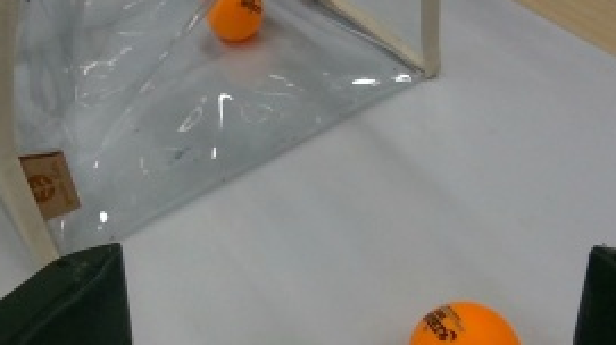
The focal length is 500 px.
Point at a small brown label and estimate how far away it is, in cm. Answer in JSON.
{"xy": [48, 184], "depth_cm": 21.7}
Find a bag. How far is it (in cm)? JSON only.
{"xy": [235, 10], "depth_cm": 32.4}
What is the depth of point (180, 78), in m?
0.319
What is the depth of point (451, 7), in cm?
35.0
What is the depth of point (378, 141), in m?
0.274
